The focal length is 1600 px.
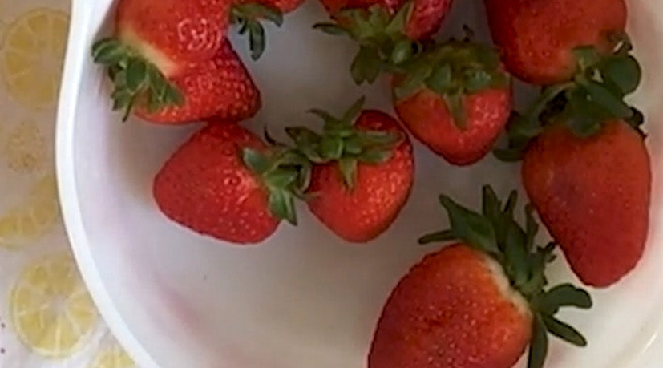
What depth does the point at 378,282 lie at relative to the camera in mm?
715

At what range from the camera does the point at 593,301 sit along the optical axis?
68 centimetres

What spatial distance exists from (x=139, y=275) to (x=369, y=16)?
0.15 meters

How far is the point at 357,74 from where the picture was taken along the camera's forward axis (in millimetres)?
674

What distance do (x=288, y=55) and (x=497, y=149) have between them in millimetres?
98

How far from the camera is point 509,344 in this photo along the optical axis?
65cm

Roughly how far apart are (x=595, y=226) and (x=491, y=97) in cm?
7

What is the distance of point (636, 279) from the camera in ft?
2.22

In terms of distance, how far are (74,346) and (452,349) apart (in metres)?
0.18

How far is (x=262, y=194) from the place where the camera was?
0.66 m

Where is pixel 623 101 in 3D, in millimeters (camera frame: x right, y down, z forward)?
(116, -33, 659)

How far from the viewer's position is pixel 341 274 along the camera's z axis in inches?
28.1

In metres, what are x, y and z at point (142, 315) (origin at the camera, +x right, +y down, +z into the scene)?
(-0.08, 0.06, 0.67)

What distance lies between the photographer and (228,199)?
25.7 inches

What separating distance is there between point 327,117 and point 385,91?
35 millimetres

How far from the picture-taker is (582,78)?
66 cm

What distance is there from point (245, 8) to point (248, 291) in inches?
5.2

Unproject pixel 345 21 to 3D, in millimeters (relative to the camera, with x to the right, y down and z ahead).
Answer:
(6, -66, 662)
